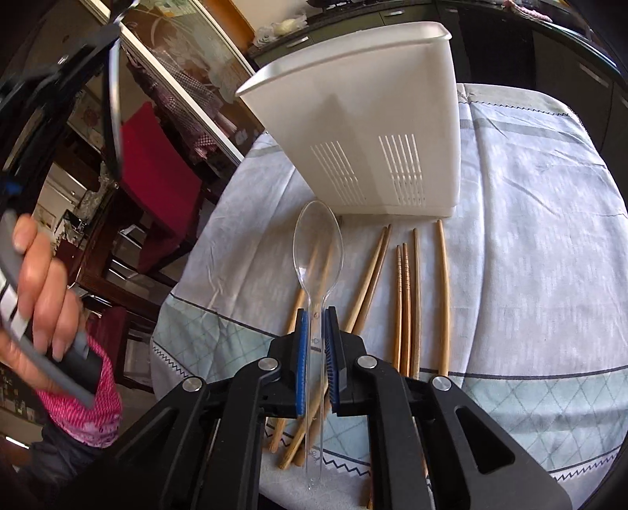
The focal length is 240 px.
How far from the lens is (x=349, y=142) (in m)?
0.15

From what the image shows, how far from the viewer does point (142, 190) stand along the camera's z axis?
0.75 meters

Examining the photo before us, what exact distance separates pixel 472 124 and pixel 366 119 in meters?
0.21

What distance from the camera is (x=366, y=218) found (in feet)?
0.76

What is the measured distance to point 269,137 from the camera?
415mm

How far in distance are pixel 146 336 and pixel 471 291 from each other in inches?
81.05

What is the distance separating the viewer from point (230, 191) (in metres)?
0.38

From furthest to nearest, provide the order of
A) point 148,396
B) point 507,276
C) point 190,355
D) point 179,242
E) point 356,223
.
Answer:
point 148,396 > point 179,242 > point 190,355 > point 356,223 > point 507,276

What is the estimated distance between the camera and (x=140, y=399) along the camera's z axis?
1.22 metres

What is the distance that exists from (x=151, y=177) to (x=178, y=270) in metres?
0.99

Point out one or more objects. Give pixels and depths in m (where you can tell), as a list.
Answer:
- clear plastic spoon (315, 251)
- holder (364, 118): 0.127 m
- tablecloth (529, 235)

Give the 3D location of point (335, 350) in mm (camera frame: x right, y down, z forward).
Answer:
(9, 34, 85)

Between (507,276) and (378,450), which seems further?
(507,276)

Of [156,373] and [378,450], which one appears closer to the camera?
[378,450]

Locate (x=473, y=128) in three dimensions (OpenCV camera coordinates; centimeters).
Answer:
(20.0, -16.2, 21.8)

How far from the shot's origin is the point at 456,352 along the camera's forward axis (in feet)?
0.47

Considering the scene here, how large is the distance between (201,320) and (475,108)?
463 mm

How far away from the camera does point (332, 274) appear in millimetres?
136
